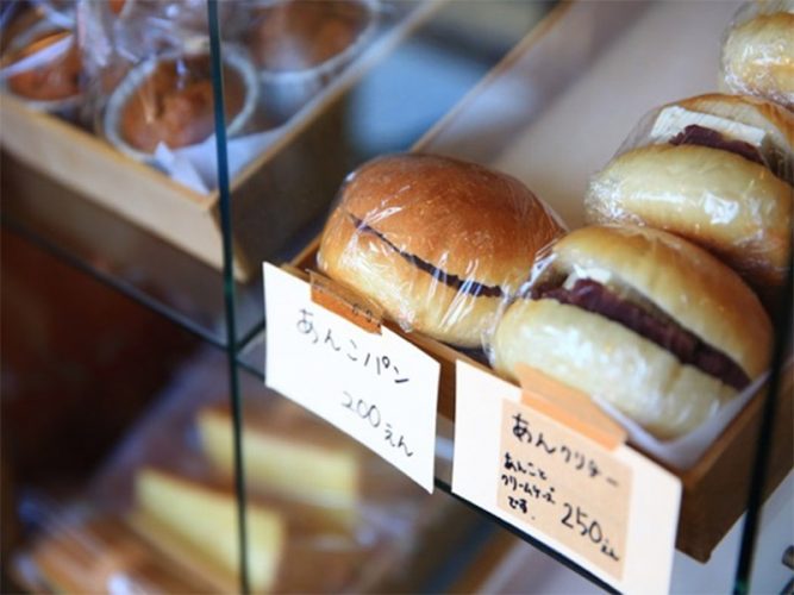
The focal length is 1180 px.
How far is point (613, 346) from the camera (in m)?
0.622
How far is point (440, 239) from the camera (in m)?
0.755
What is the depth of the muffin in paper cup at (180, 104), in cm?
106.1
